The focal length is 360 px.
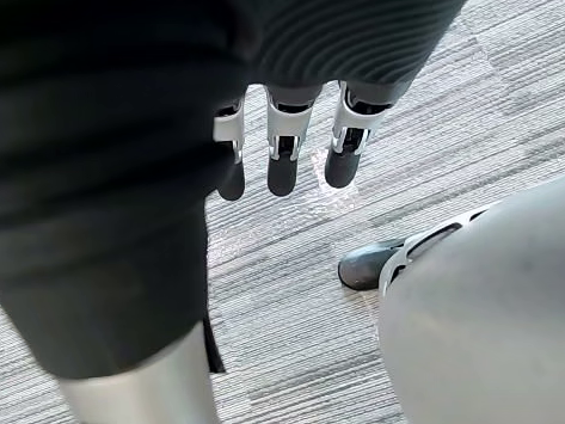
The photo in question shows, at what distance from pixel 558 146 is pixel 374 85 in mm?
550

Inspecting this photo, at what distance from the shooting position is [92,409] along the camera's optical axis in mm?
60

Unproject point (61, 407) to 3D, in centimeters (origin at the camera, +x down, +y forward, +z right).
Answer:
(33.7, 58.6, -37.9)

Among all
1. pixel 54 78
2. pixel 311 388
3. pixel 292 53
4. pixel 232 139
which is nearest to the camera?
pixel 54 78

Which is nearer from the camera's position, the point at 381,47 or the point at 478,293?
the point at 381,47

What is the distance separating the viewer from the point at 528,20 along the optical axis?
0.581 meters

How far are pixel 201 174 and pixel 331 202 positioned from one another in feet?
1.700

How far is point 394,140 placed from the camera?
1.885 ft

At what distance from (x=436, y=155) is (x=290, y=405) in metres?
0.428

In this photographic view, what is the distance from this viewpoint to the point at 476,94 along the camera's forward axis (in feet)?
1.878

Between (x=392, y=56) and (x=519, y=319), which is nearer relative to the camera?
(x=392, y=56)

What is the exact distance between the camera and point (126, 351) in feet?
0.189

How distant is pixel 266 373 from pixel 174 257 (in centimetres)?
54.1

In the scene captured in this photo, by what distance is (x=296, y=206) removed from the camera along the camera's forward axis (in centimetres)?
57.7

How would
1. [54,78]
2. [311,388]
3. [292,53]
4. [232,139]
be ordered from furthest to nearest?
[311,388], [232,139], [292,53], [54,78]

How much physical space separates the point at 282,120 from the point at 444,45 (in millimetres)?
538

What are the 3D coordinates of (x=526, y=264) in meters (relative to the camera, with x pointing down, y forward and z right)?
(0.022, 0.163, 0.102)

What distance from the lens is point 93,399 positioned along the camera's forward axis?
5.9 cm

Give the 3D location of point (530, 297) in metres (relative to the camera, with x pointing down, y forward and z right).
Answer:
(0.036, 0.158, 0.101)

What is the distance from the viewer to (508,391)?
0.530 feet

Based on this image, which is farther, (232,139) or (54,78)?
(232,139)

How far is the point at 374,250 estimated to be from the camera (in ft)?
1.756

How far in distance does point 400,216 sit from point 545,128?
0.234 m
